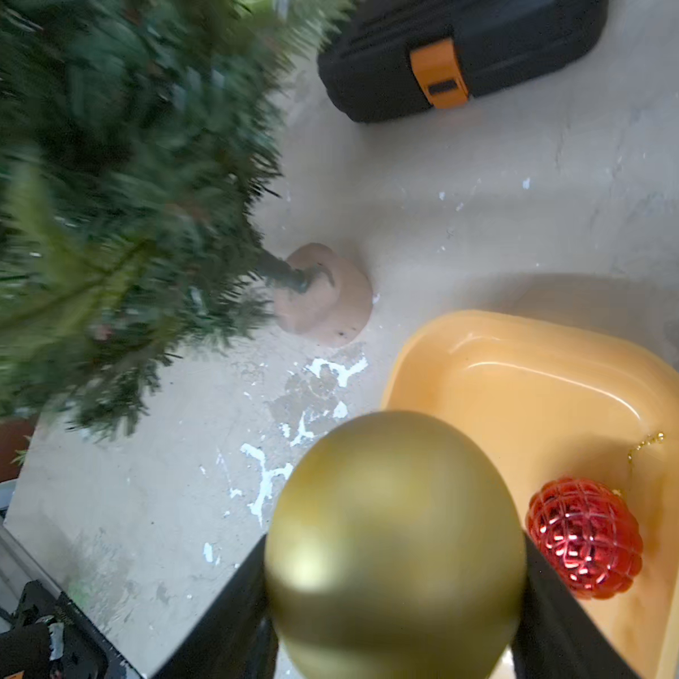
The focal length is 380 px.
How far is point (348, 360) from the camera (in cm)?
34.3
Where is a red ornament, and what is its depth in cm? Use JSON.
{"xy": [581, 524], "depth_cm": 18.9}
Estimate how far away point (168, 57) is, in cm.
12.2
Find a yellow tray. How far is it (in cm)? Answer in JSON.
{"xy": [555, 394], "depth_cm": 25.1}
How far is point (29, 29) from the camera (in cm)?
11.0
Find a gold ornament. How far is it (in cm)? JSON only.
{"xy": [397, 559], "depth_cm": 6.7}
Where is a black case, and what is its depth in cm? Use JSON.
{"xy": [518, 38], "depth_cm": 28.3}
